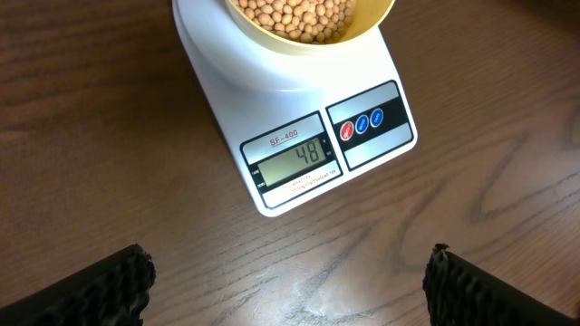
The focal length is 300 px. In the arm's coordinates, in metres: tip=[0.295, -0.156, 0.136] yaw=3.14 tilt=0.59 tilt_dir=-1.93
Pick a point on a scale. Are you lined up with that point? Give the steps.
Scale: pixel (313, 112)
Spot straight below the gripper: (250, 221)
Gap right in the image ≈ 0.045 m
Gap up in the image ≈ 0.084 m
Image right, in the arm's axes = (cos(yaw), sin(yaw)) = (cos(3.14), sin(3.14)) = (-1.000, 0.002)
Image up, in the arm's axes = (-sin(yaw), cos(yaw)) = (-0.002, -1.000)
Move = gap right · image right + gap up · image up = 0.045 · (-1.000, 0.002) + 0.084 · (-0.002, -1.000) = (-0.045, -0.084) m
Target = tip + move = (0.295, -0.156) + (-0.045, -0.084) = (0.250, -0.240) m
Distance to move = √((-0.045)² + (-0.084)²) = 0.095 m
Lined up (within 0.02 m)? 0.095 ≥ 0.02, so no
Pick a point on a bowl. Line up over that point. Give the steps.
Bowl: pixel (363, 14)
Spot straight below the gripper: (250, 221)
Gap right in the image ≈ 0.066 m
Gap up in the image ≈ 0.140 m
Image right, in the arm's axes = (cos(yaw), sin(yaw)) = (cos(3.14), sin(3.14)) = (-1.000, 0.002)
Image up, in the arm's axes = (-sin(yaw), cos(yaw)) = (-0.002, -1.000)
Move = gap right · image right + gap up · image up = 0.066 · (-1.000, 0.002) + 0.140 · (-0.002, -1.000) = (-0.066, -0.140) m
Target = tip + move = (0.295, -0.156) + (-0.066, -0.140) = (0.229, -0.296) m
Distance to move = √((-0.066)² + (-0.140)²) = 0.155 m
Lined up already (within 0.02 m)? 0.155 ≥ 0.02, so no
